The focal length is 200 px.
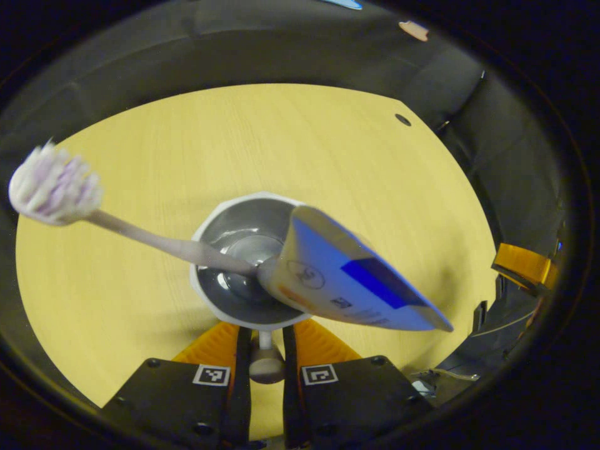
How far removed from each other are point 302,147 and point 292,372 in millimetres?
342

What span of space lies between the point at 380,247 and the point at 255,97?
0.431m

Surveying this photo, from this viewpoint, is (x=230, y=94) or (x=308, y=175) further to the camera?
(x=230, y=94)

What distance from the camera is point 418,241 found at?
0.314 metres

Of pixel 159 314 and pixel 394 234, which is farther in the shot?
pixel 394 234

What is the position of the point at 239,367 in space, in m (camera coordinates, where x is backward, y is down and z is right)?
(-0.069, 0.078, -0.024)

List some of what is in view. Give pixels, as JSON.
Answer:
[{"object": "toothbrush", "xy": [111, 219]}, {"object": "cup", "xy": [246, 254]}]

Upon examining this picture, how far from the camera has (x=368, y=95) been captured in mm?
489

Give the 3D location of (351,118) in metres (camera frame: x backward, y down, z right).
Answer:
(-0.395, -0.280, 0.135)

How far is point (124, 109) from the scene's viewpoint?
276 millimetres

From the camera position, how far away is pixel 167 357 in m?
0.160

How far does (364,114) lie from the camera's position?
419 mm

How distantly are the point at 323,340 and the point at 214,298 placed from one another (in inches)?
2.75

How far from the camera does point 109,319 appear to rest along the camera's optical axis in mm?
148

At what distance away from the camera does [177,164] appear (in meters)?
0.258

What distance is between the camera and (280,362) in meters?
0.080

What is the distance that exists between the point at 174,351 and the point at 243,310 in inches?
7.33

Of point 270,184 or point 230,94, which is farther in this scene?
point 230,94
